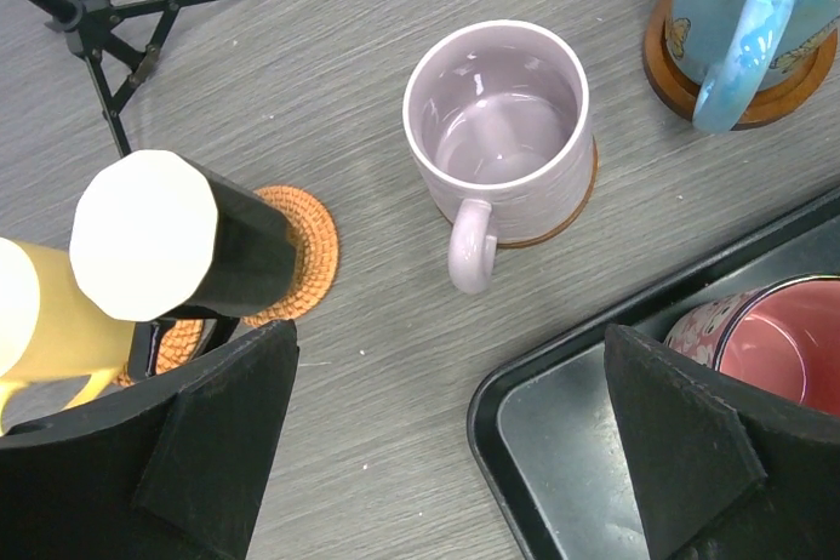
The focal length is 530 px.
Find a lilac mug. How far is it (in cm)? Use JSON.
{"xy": [495, 112], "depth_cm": 33.5}
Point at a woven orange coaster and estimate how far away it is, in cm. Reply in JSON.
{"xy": [313, 239], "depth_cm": 35.6}
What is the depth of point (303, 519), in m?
0.34
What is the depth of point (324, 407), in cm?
34.6
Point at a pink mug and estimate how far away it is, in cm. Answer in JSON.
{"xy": [823, 338], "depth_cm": 25.5}
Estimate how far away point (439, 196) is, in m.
0.28
